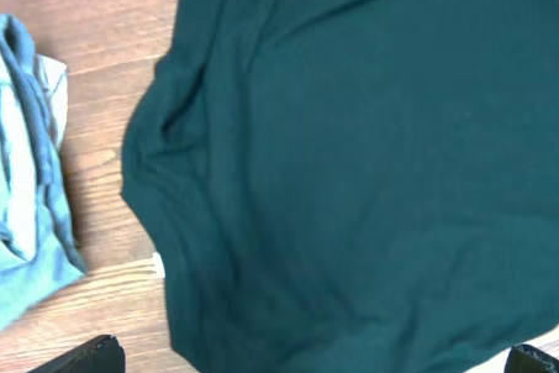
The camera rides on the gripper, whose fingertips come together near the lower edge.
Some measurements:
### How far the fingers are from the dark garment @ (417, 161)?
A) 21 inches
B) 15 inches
B

